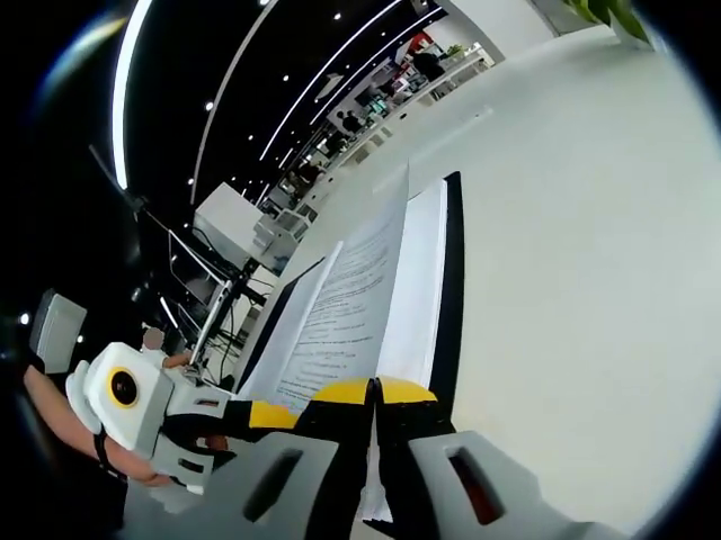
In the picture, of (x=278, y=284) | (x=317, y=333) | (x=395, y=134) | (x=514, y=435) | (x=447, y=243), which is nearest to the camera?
(x=514, y=435)

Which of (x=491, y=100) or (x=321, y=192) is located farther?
(x=321, y=192)

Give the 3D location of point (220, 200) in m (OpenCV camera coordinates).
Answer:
(-3.028, -1.509, 3.956)

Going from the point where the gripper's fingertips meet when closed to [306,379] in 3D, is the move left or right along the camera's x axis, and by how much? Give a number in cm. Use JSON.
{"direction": "left", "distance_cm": 6.3}

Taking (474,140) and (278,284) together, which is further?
(278,284)

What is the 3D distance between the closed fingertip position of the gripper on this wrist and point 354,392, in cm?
3.8

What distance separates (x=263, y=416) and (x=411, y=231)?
0.20 metres

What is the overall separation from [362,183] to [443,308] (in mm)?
582

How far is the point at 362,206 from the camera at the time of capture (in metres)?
0.47

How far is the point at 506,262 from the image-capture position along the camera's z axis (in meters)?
0.13

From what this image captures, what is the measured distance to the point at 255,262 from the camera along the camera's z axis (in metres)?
4.10

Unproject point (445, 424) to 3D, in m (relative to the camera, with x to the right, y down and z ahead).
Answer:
(0.026, 0.051, 0.067)

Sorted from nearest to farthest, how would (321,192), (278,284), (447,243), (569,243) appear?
(569,243), (447,243), (278,284), (321,192)

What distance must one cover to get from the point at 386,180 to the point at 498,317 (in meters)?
0.41

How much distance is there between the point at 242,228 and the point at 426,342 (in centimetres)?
470.2

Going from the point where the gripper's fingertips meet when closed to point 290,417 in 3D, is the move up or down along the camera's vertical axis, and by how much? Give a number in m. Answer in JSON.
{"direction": "down", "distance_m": 0.023}

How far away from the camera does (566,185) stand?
11.3 centimetres

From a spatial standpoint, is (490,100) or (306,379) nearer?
(306,379)

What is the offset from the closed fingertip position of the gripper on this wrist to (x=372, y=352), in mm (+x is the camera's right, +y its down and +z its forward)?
(-2, -7, 36)

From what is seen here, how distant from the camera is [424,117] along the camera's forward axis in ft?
2.19

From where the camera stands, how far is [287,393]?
0.704ft

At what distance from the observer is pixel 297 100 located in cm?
403.3

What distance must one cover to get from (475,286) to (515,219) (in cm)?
5.6

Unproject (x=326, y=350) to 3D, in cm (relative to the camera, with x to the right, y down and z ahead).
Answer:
(-4.0, 6.9, 20.9)

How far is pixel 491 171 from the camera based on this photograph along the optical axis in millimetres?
192

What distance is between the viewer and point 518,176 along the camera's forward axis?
157 millimetres
